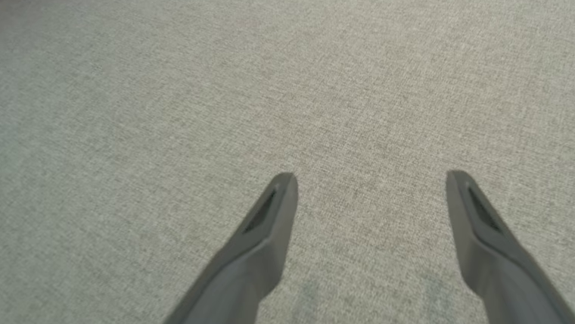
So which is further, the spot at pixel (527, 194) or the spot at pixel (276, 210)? The spot at pixel (527, 194)
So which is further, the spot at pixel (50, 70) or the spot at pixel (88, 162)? The spot at pixel (50, 70)
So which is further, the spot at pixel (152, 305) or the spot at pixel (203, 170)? The spot at pixel (203, 170)
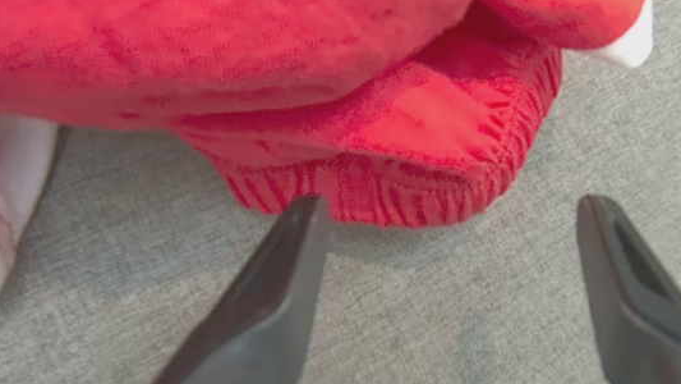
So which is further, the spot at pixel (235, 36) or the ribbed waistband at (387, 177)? The ribbed waistband at (387, 177)
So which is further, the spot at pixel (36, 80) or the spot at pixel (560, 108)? The spot at pixel (560, 108)
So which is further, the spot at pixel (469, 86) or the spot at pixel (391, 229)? The spot at pixel (391, 229)
